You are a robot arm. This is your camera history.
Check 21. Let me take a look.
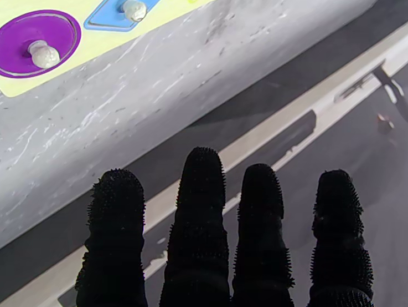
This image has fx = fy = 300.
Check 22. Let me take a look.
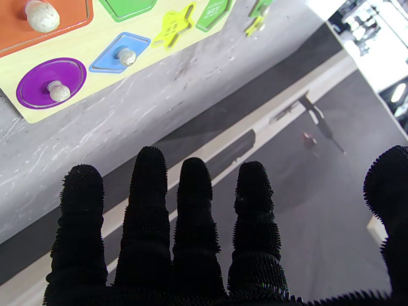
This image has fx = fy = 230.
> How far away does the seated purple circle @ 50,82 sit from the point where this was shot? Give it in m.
0.154 m.
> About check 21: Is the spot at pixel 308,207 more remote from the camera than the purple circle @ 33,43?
Yep.
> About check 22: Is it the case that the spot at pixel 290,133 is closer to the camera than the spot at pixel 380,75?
Yep.
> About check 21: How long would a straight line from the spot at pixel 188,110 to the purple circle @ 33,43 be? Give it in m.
0.333 m.
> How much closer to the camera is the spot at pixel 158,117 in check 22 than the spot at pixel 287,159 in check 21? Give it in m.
0.221 m.
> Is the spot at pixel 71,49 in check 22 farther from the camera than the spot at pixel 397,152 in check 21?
Nope.
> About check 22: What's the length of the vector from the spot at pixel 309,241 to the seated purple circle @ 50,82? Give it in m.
0.713 m.
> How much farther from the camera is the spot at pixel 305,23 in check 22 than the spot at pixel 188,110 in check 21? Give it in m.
0.103 m.
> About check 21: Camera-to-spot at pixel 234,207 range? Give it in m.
0.581 m.
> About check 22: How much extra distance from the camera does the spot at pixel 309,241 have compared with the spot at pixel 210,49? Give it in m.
0.347 m.
